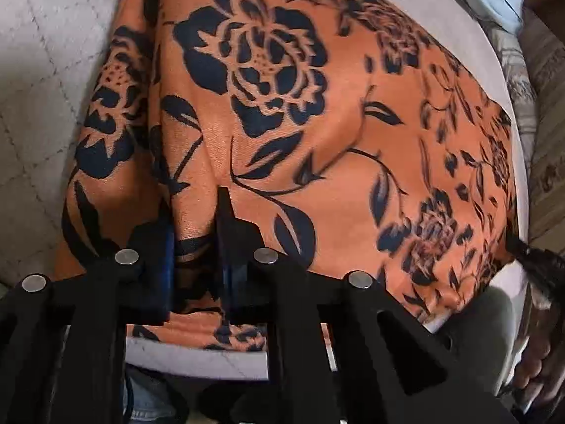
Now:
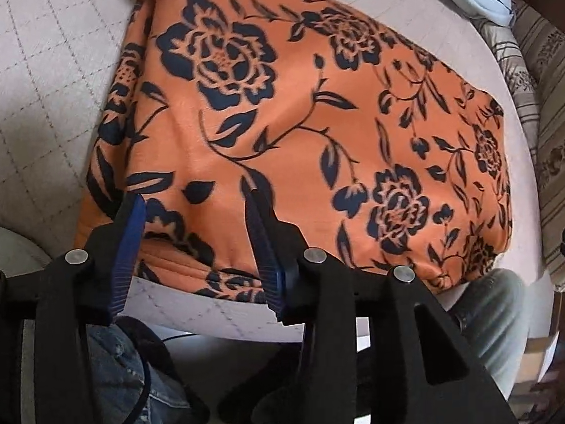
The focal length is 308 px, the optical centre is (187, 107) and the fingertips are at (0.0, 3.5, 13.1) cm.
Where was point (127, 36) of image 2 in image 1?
[117, 15]
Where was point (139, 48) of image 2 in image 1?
[137, 35]
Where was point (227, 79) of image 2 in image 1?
[270, 93]
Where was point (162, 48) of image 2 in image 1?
[185, 43]
